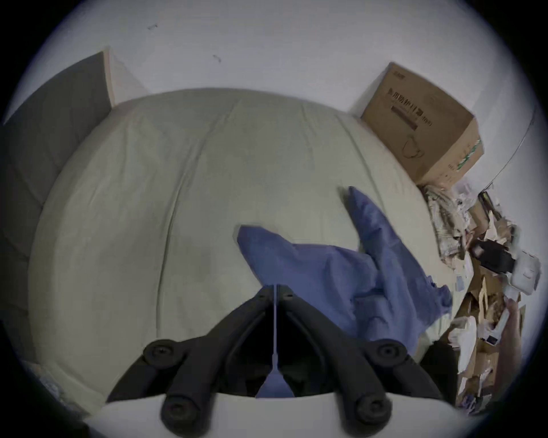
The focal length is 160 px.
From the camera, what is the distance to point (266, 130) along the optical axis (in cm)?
42.0

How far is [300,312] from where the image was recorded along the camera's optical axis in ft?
0.24

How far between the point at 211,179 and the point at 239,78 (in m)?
0.69

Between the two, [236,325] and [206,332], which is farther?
[206,332]

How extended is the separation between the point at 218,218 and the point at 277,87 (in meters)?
0.81

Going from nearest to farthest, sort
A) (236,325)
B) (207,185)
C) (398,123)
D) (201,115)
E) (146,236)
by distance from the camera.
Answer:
(236,325) < (146,236) < (207,185) < (201,115) < (398,123)

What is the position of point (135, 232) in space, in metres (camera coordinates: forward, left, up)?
(0.199, 0.223, -0.020)

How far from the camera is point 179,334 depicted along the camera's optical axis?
0.15 m

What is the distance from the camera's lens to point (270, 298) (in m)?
0.09

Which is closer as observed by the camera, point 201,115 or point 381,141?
point 201,115

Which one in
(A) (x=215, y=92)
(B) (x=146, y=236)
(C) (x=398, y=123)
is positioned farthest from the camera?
(C) (x=398, y=123)

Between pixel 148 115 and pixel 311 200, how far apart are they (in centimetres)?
58.9

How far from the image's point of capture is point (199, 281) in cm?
19.6

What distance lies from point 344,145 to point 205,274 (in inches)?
22.49

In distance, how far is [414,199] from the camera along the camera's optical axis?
0.49 meters

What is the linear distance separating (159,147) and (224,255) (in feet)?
1.01

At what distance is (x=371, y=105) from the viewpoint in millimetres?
751

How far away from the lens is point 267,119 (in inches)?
18.15

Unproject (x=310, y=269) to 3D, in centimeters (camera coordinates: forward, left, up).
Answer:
(24.1, -5.6, -7.8)

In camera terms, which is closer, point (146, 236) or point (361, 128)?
point (146, 236)

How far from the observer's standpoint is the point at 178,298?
176 millimetres

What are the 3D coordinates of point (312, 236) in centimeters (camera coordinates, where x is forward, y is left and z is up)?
(27.7, -6.6, -3.0)

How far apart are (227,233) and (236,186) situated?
0.10m
